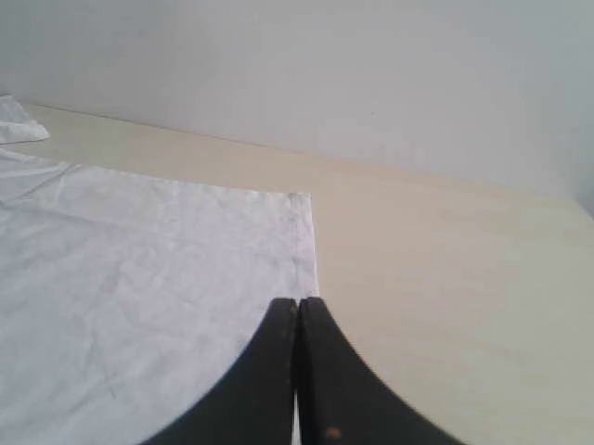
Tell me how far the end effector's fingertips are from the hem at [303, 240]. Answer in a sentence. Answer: Measured from the fingertips, the hem at [303, 240] is 34.6 centimeters away.
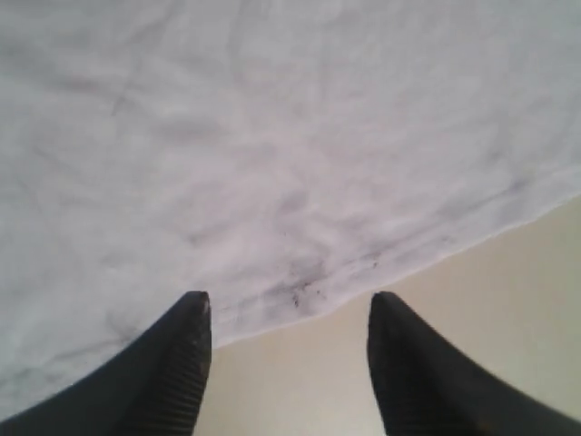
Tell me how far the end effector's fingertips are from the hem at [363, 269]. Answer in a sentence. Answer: Measured from the fingertips, the hem at [363, 269] is 14.7 centimeters away.
